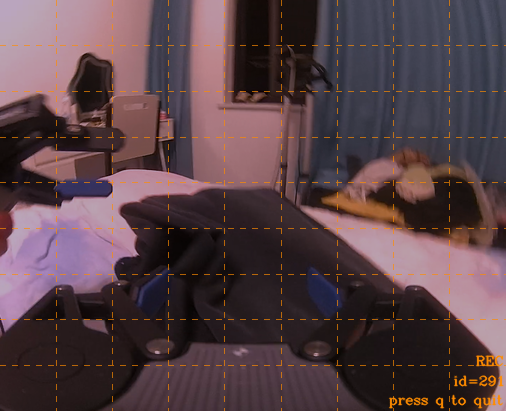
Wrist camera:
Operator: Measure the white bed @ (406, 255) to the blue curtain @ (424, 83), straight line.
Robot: 1178 millimeters.
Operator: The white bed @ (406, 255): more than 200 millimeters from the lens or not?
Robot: Yep.
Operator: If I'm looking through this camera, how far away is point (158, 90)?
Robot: 1817 millimeters.
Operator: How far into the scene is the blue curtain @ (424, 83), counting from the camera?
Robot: 1076 millimeters.
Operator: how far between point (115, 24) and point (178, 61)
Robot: 608 millimeters.
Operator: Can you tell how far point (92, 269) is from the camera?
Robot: 350 millimeters.
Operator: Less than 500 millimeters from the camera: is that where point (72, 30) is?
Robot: Nope.
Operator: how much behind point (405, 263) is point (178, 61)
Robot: 1311 millimeters.
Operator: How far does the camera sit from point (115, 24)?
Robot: 1451 millimeters.
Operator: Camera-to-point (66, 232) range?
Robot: 441 millimeters.
